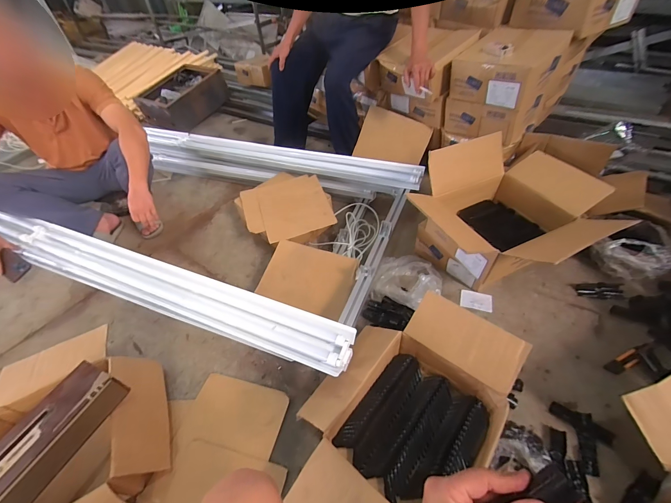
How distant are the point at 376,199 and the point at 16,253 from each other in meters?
1.404

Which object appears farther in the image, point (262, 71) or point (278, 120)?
point (262, 71)

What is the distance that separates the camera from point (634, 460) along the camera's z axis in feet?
2.290

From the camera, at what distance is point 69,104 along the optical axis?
3.763 feet

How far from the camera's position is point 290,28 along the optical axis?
147.5 centimetres

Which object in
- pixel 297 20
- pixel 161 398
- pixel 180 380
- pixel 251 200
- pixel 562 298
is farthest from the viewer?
pixel 297 20

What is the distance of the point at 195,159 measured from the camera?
1.618 metres

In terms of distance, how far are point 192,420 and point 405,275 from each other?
0.763 metres

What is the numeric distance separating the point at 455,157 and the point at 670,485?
35.42 inches

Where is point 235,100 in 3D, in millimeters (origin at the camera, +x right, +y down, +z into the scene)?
(-812, -1229, 2481)

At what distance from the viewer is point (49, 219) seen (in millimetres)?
1220

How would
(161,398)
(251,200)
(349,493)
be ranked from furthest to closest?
(251,200) → (161,398) → (349,493)

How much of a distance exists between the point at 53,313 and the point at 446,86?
1.720 metres

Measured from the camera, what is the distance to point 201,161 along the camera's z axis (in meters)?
1.608

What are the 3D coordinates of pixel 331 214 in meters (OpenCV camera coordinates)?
(-0.012, -0.137, 1.140)

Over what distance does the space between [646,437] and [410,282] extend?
0.635 m

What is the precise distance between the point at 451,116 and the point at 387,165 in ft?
1.100

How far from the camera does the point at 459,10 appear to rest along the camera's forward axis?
1487 mm

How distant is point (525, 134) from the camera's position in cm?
131.4

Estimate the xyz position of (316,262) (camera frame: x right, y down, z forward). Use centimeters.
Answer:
(-6.6, 3.9, 105.9)

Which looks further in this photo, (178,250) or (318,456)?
(178,250)

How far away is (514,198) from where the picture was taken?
1072 millimetres
